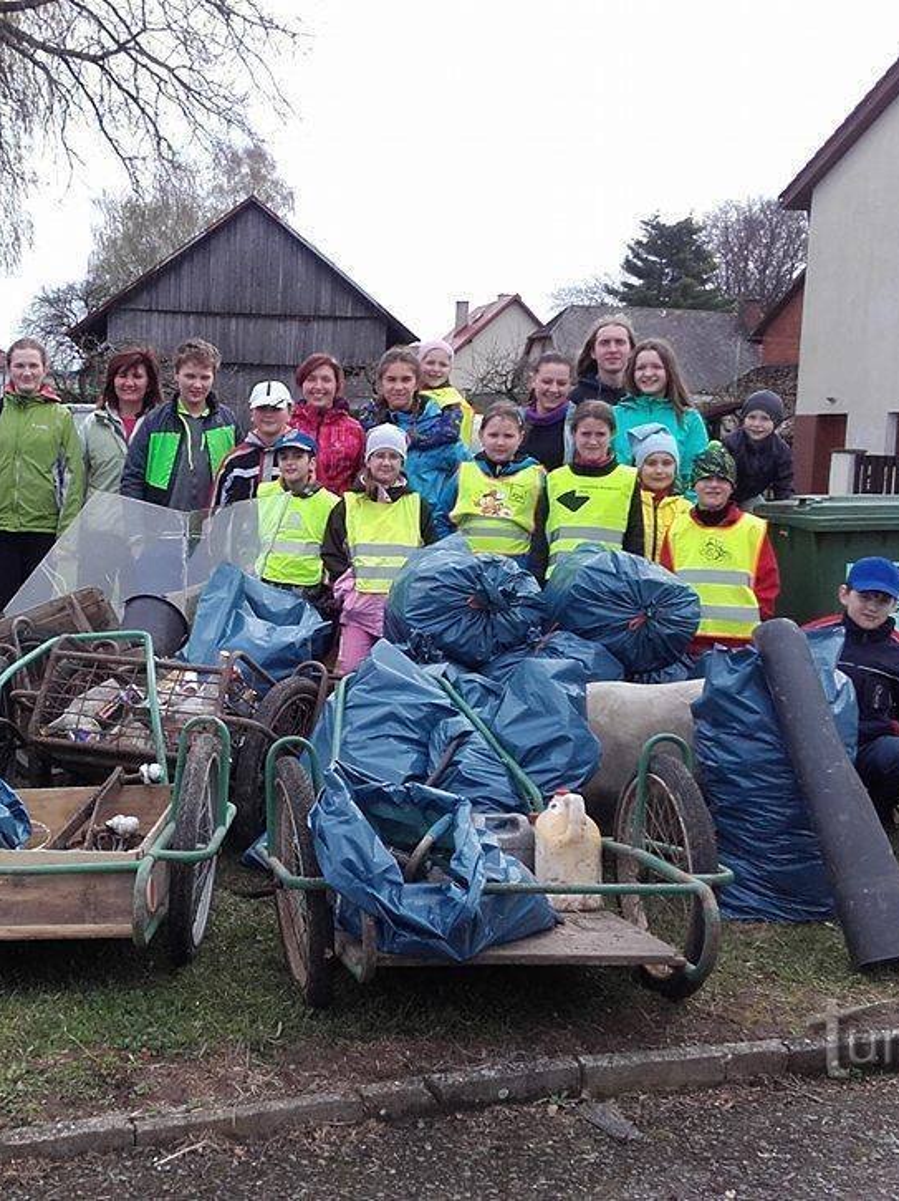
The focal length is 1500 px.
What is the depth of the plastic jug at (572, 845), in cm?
475.4
